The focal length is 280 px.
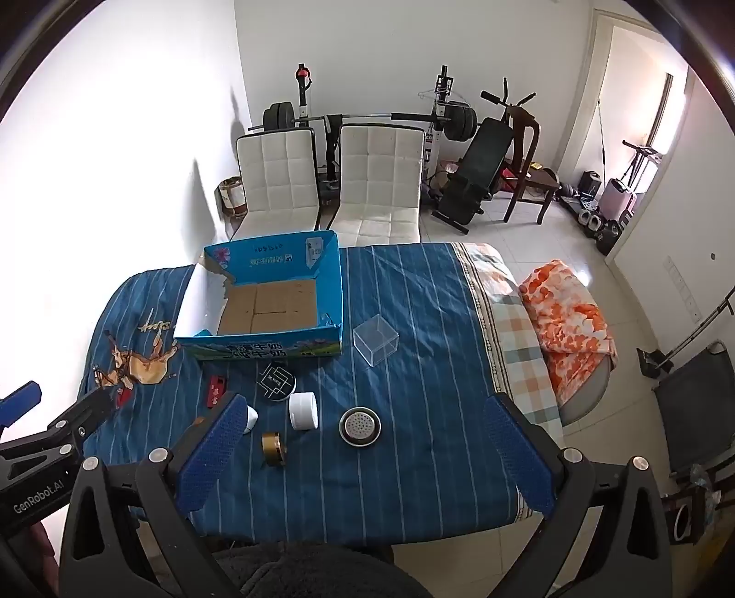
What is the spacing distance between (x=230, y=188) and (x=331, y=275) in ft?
4.145

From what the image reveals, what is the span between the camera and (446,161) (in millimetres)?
2146

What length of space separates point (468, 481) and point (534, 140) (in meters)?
2.028

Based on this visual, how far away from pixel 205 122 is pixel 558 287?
5.891ft

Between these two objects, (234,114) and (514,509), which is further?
(234,114)

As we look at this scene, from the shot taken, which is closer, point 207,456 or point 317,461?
point 207,456

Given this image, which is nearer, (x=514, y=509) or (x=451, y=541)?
(x=514, y=509)

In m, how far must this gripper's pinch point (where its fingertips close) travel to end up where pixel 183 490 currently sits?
0.091

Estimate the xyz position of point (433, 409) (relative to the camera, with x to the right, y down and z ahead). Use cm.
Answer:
(13.3, 18.4, 50.9)

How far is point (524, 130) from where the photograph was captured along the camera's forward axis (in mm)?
1457

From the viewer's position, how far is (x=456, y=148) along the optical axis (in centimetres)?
212.9

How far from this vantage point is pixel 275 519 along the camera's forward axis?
0.385m

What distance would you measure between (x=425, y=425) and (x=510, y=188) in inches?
101.61

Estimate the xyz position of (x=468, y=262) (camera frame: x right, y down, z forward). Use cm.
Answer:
(27.4, -13.3, 70.7)

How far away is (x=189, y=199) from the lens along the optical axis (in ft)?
3.672

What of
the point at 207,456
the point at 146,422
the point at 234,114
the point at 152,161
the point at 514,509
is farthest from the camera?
the point at 234,114

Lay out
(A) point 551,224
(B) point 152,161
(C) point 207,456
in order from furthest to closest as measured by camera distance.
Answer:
1. (A) point 551,224
2. (B) point 152,161
3. (C) point 207,456

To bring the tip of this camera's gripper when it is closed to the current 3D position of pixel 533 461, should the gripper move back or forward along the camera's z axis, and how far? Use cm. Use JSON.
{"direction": "back", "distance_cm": 5.9}

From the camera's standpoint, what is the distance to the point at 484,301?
630mm

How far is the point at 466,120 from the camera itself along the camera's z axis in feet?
5.156

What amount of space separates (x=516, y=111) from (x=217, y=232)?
2.169 meters

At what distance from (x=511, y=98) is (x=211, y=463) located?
274.9 centimetres

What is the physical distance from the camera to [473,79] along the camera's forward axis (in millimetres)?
1563

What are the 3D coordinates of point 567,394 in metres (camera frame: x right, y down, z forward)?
(0.457, 0.185, 0.500)

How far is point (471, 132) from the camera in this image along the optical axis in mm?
1663

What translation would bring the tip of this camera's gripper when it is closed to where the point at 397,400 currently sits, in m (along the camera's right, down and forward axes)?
(0.062, 0.130, 0.392)

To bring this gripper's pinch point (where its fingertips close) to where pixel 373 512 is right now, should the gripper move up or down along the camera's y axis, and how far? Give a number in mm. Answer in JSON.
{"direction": "down", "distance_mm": 306}
